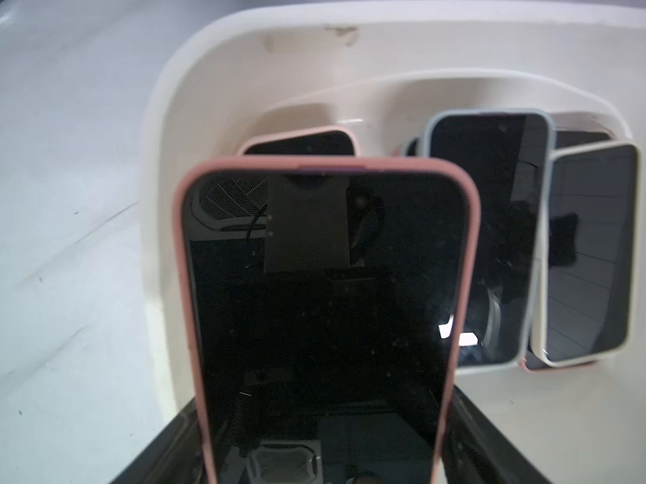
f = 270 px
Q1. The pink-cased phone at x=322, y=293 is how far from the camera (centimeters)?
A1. 7.5 centimeters.

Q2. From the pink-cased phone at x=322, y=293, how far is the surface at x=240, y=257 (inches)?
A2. 0.9 inches.

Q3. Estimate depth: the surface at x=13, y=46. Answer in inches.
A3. 6.5 inches.

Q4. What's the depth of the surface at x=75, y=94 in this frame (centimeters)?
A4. 17.4 centimeters.

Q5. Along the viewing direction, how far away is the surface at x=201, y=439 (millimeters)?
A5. 77 millimeters.

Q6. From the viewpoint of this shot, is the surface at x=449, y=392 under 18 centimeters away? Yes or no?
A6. Yes.

